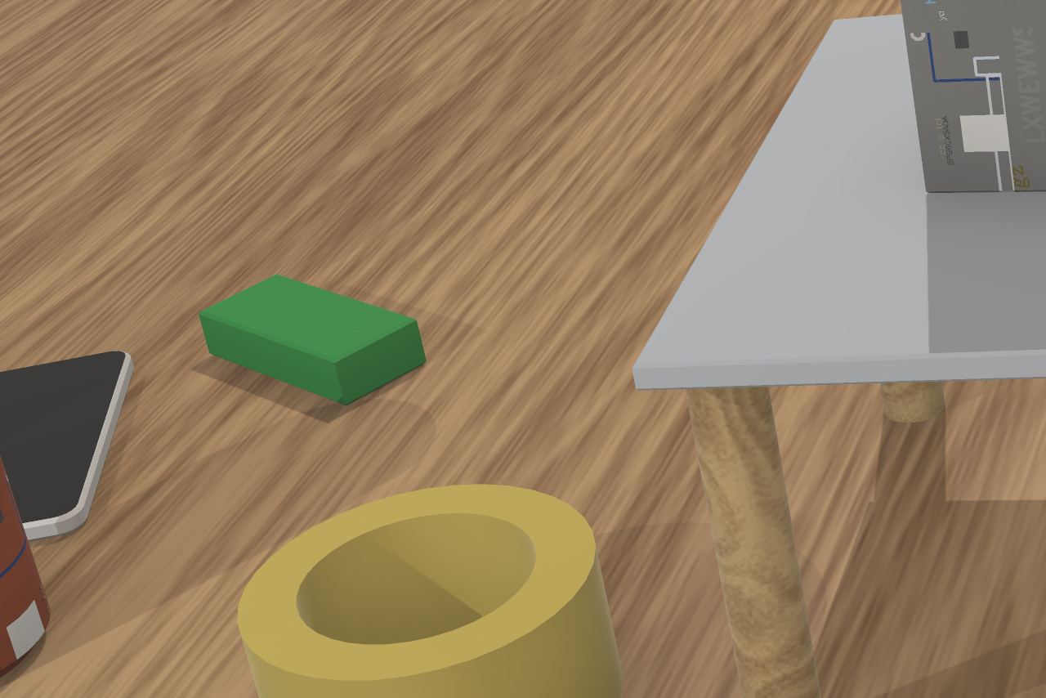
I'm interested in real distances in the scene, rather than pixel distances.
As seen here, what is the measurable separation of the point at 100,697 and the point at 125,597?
0.066m

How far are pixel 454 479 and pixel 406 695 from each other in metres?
0.213

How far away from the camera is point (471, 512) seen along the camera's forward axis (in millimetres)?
765

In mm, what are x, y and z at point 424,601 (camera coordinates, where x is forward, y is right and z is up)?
(782, -32, -83)

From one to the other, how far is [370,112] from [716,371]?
720mm

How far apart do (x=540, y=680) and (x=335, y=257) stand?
455 mm

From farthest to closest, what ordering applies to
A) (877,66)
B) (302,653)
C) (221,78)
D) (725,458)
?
(221,78)
(877,66)
(302,653)
(725,458)

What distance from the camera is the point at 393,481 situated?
35.48 inches

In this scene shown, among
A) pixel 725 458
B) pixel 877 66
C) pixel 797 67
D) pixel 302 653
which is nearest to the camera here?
pixel 725 458

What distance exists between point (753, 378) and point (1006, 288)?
7.1cm

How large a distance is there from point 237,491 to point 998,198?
1.191 feet

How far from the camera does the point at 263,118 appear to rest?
1334 mm

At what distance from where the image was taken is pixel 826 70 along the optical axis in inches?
31.26

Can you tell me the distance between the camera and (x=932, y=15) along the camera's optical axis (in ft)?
2.154

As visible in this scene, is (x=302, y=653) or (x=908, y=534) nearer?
(x=302, y=653)

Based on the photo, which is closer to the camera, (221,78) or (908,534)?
(908,534)

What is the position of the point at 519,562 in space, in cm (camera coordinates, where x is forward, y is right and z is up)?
(76.0, -0.1, -6.8)

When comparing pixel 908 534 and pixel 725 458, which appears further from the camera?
pixel 908 534

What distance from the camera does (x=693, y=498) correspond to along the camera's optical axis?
84.4cm

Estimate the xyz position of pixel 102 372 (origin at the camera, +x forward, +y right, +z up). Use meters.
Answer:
(1.030, -0.183, -0.010)

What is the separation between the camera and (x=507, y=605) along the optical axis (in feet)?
2.323

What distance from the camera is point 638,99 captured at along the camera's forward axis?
1.239m

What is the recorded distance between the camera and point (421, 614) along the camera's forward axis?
78.4 cm
